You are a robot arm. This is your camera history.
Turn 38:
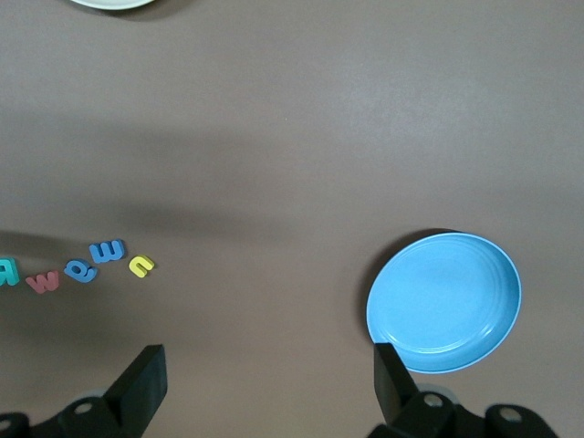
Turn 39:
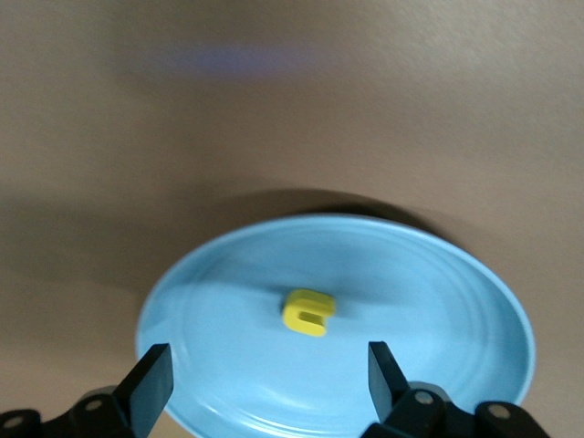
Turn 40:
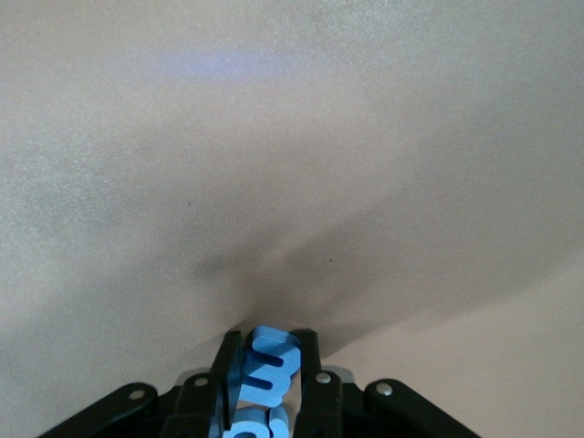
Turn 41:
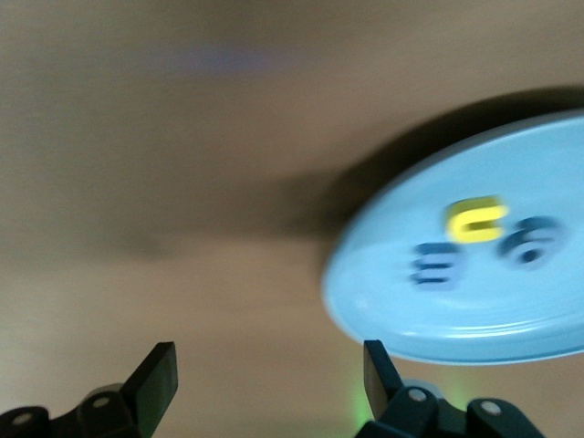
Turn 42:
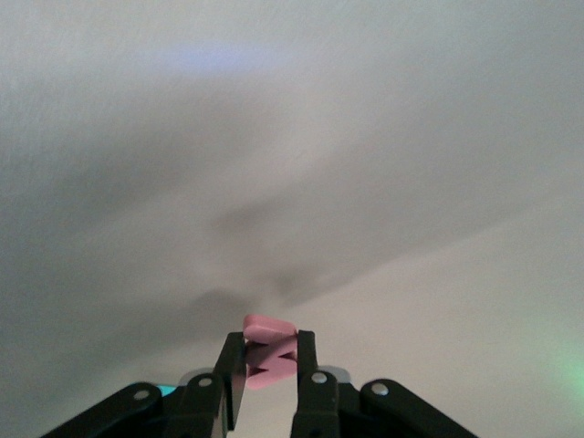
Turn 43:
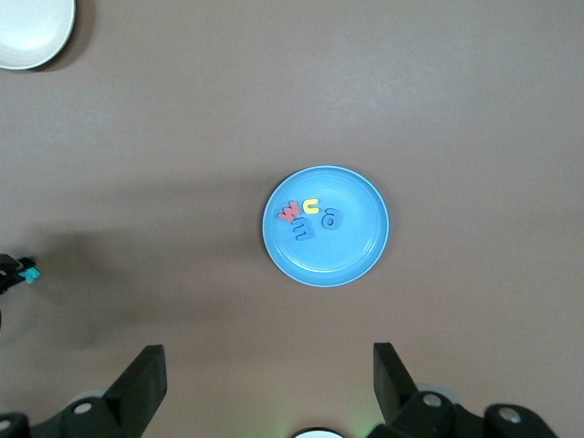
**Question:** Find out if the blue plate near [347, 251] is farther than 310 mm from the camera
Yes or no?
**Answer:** Yes.

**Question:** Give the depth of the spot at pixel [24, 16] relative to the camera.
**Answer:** 507 mm.

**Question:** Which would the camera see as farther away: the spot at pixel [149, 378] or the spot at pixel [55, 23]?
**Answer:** The spot at pixel [55, 23].

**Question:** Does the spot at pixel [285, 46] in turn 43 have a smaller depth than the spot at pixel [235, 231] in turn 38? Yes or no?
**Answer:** No.

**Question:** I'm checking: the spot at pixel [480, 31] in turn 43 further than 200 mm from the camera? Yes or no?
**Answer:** Yes.

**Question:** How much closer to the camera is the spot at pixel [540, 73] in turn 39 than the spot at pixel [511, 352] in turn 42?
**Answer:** 144 mm.

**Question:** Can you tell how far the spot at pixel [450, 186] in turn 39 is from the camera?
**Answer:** 149 mm.

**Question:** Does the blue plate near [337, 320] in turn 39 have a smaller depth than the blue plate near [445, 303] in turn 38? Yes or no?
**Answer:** Yes.

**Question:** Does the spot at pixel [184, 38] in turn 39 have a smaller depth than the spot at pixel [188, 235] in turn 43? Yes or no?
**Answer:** Yes.

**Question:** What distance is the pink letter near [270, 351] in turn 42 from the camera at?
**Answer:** 151 mm.

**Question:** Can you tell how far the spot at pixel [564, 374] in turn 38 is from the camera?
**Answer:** 506 mm.

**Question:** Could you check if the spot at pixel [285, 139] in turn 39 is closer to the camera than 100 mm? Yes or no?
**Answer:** No.

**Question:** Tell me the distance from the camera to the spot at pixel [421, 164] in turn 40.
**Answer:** 136 mm.

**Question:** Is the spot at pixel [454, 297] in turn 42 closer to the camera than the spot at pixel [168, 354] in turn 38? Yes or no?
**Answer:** Yes.

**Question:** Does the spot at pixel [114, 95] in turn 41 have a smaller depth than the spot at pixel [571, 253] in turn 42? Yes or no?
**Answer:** Yes.

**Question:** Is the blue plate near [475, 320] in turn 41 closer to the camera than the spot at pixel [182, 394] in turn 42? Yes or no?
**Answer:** No.

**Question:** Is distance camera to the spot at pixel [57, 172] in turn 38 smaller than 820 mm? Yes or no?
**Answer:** Yes.

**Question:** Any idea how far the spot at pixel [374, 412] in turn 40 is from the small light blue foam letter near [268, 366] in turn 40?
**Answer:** 59 mm.

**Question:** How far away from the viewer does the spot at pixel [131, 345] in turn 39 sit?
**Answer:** 215 mm.

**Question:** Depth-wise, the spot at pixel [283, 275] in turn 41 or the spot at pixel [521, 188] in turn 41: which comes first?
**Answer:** The spot at pixel [521, 188] in turn 41.

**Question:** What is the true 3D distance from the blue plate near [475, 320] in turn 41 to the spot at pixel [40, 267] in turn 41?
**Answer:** 291 mm.

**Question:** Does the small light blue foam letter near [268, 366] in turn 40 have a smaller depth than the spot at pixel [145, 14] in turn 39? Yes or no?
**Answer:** No.

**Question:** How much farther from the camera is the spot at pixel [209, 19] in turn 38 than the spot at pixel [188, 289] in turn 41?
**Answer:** 123 mm.

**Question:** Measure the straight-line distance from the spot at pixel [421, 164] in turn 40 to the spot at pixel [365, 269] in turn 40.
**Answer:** 48 mm.

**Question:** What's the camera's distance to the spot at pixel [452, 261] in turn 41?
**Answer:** 191 mm.

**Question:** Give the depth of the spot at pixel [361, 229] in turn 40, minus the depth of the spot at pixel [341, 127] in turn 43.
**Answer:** -395 mm.

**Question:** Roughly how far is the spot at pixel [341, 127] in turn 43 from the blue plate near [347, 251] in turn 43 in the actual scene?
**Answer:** 197 mm.

